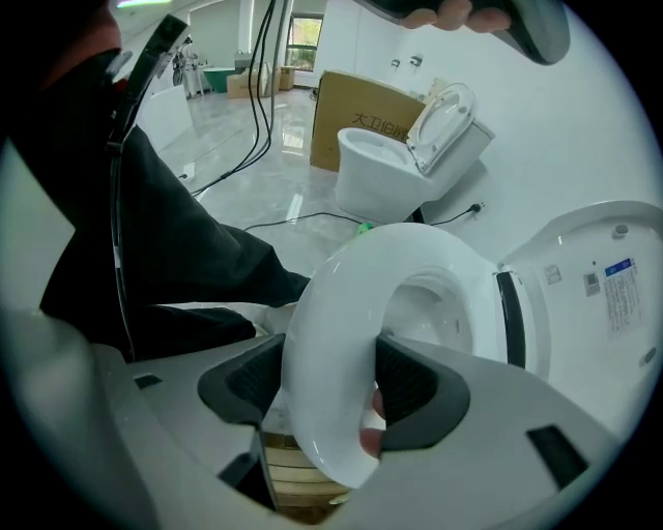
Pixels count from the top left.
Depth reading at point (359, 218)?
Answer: 0.965 metres.
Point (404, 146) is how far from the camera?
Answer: 0.744 metres.
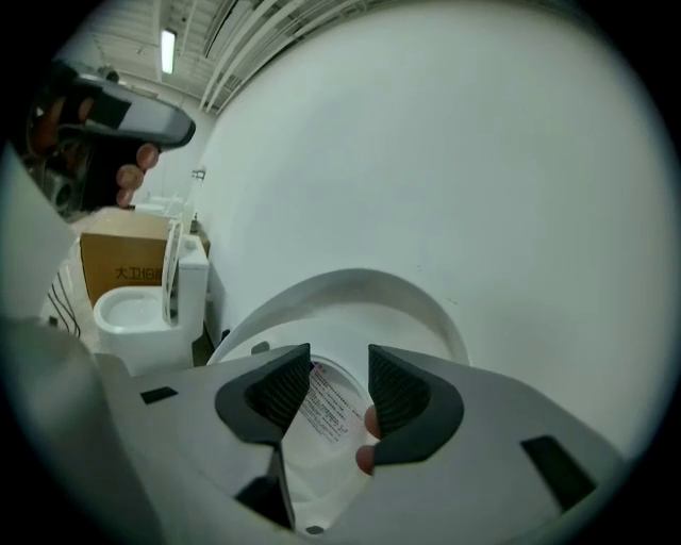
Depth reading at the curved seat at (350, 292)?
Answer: 0.219 metres.
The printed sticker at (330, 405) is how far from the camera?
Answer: 0.201 metres.
